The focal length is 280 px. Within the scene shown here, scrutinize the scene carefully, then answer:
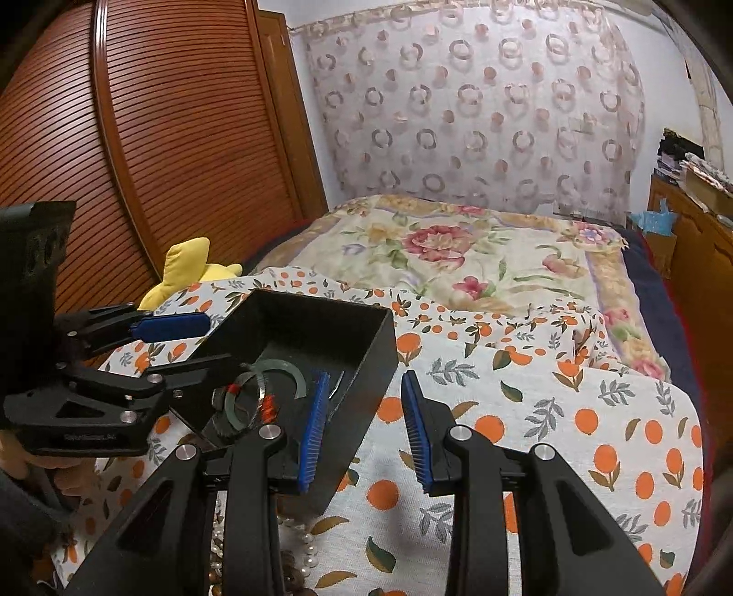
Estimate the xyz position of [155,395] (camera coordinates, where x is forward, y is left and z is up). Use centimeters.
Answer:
(9.6, 9.4, -3.9)

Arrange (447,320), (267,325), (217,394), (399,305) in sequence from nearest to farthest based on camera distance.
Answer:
1. (217,394)
2. (267,325)
3. (447,320)
4. (399,305)

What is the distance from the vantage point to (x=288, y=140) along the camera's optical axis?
107.0 cm

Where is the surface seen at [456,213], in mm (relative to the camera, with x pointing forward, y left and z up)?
(1137, -395, 418)

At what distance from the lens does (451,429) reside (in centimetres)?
7.9

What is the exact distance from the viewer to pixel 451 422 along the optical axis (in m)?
0.089

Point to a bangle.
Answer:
(281,366)

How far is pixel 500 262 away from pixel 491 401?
74.8 centimetres

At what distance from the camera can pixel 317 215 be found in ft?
5.564

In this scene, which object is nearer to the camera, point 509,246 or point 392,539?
point 392,539

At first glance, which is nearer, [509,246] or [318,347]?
[318,347]

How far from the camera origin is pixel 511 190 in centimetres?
158.8

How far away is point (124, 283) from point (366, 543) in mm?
925

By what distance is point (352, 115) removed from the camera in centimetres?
170.9

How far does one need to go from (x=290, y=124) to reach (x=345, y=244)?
73.7 cm

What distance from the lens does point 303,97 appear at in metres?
1.657

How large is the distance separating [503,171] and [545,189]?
0.308 metres

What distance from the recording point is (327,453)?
0.131 meters
